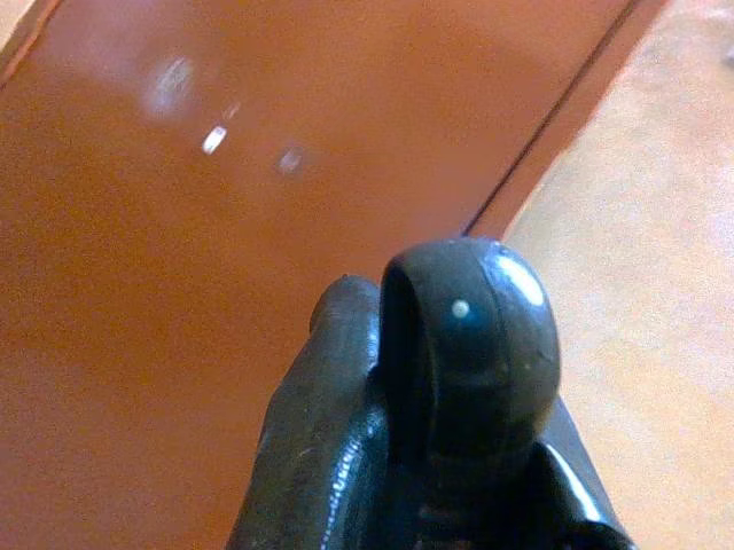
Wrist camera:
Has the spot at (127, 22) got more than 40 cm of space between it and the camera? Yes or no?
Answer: yes
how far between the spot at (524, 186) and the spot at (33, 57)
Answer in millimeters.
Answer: The straight-line distance between the spot at (524, 186) and the spot at (33, 57) is 901 mm.
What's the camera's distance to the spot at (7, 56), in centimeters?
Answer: The estimated depth of the spot at (7, 56) from the camera is 85.0 cm.
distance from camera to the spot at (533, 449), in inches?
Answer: The spot at (533, 449) lies at roughly 2.4 in from the camera.
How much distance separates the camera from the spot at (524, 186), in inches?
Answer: Looking through the camera, the spot at (524, 186) is about 25.5 in away.
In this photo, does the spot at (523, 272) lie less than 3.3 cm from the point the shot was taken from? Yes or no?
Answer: no
